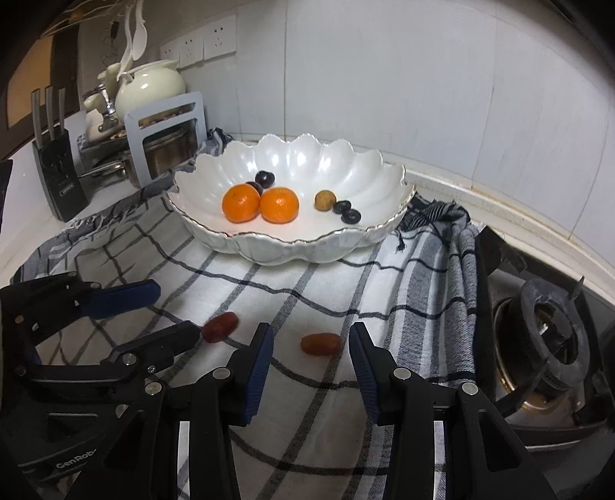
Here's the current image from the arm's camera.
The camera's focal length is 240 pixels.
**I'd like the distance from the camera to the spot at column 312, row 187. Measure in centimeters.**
Roughly 34.3 centimeters

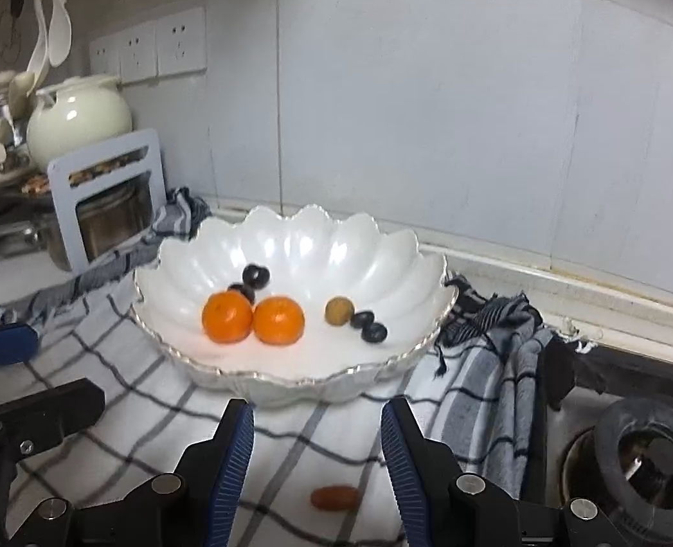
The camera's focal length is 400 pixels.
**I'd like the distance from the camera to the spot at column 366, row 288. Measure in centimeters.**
Roughly 42.0 centimeters

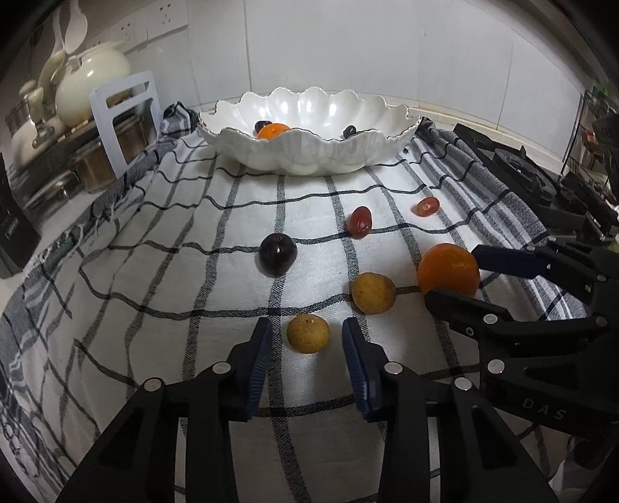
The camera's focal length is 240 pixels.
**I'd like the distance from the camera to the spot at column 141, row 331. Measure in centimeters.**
Roughly 13.2 centimeters

